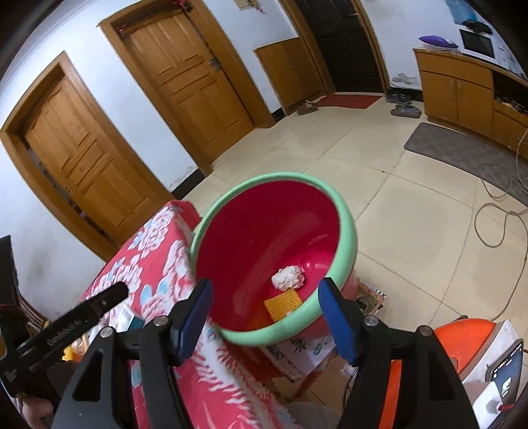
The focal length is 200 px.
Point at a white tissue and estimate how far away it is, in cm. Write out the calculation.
Pixel: (288, 277)
Edges: (273, 284), (302, 273)
Size in the image = √((302 − 273)² + (284 − 273)²) = 31 px
True size ≈ 7.0 cm
Distance = focal length × true size / size in the image = 200 × 7.0 / 31 = 45.2 cm
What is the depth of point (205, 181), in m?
1.836
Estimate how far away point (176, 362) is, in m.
0.063
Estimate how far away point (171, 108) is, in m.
1.561
